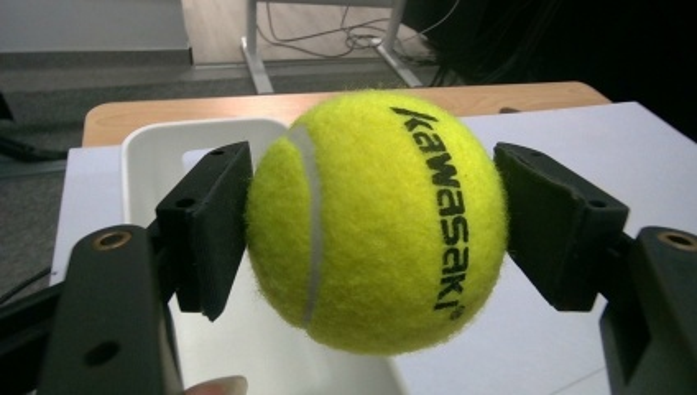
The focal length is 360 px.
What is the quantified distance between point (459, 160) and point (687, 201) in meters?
0.53

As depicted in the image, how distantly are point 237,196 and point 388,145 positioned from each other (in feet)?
0.14

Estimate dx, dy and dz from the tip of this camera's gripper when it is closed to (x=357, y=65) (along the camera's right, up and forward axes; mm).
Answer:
(46, 745, 1908)

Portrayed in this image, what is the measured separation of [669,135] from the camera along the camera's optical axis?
1.804ft

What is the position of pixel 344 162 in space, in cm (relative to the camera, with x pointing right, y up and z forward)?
(-0.1, 0.8, 7.9)

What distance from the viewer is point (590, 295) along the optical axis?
82mm

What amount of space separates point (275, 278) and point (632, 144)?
60.8 centimetres

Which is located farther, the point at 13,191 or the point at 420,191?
the point at 13,191

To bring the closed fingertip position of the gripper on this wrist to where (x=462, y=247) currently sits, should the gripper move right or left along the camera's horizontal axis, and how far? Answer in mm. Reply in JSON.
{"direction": "right", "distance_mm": 20}

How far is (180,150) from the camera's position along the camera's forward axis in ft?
0.76

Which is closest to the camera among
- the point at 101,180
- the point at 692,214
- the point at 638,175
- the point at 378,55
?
the point at 101,180

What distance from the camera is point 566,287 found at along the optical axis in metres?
0.08

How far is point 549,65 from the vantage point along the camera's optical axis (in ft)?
4.99

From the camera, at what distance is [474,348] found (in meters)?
0.25

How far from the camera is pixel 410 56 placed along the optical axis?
7.191ft

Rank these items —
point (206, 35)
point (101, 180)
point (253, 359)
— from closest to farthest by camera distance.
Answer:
point (253, 359) → point (101, 180) → point (206, 35)

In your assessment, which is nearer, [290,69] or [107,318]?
[107,318]

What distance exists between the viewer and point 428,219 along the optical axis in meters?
0.08

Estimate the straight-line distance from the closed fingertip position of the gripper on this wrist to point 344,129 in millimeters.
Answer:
28

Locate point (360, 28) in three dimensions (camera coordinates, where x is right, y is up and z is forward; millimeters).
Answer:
(81, 1113, 2346)

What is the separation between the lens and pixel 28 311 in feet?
0.21

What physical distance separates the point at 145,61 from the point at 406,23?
1.42 m

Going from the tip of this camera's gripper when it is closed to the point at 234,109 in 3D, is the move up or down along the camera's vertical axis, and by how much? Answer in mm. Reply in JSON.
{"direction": "up", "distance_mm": 100}

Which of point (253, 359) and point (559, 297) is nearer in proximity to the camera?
point (559, 297)

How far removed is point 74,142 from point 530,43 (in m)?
1.80

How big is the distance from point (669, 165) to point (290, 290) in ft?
2.02

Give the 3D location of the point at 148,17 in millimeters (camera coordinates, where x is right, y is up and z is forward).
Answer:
(-867, 783, 1536)
